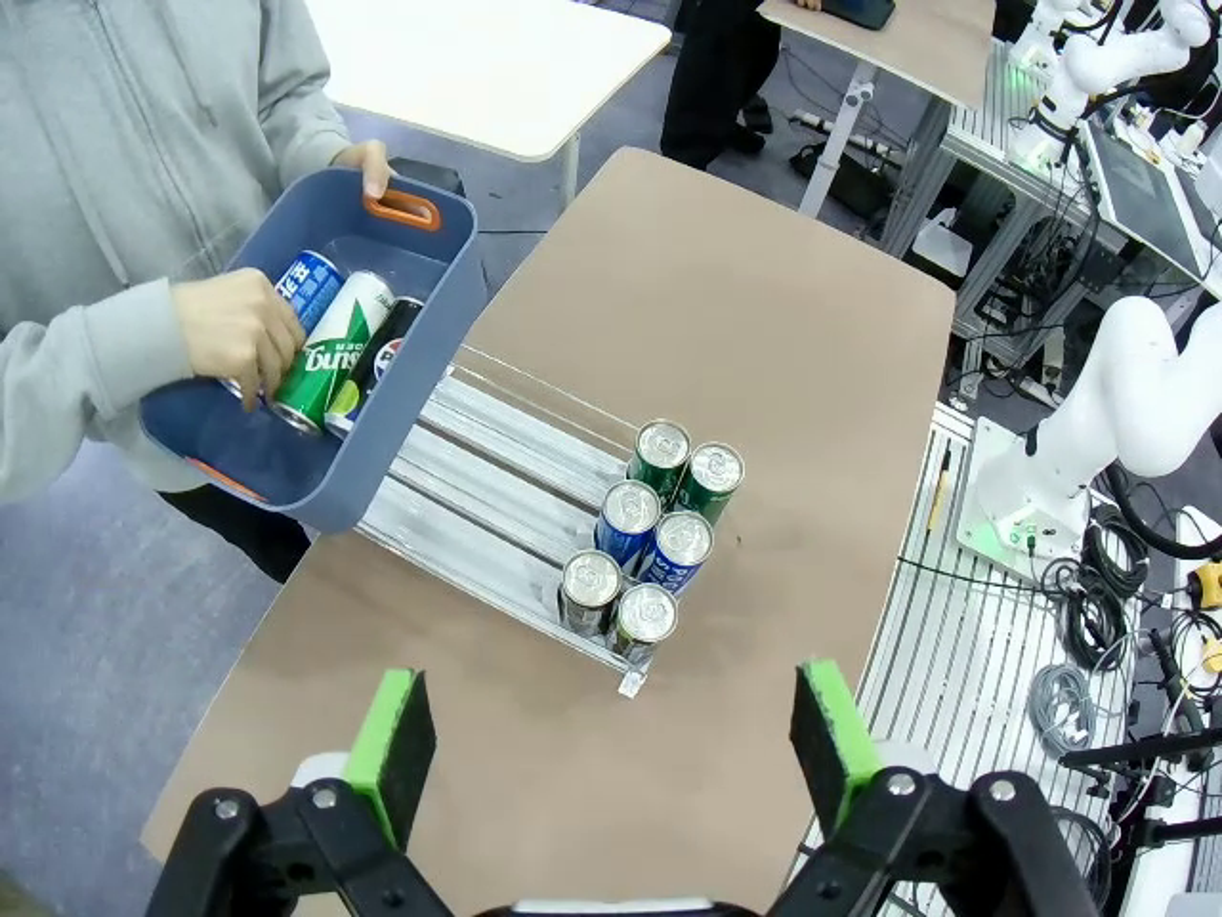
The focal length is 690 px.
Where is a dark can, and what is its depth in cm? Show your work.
Pixel: (663, 444)
Endpoints: (634, 453), (683, 468)
Size in pixels = sqrt((683 - 634)**2 + (468 - 453)**2) = 51 px
Physical size ~ 4.7 cm
Distance = focal length * physical size / size in pixels = 690 * 4.7 / 51 = 63.6 cm
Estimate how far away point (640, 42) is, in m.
1.230
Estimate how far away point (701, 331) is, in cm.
88.3
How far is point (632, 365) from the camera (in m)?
0.846
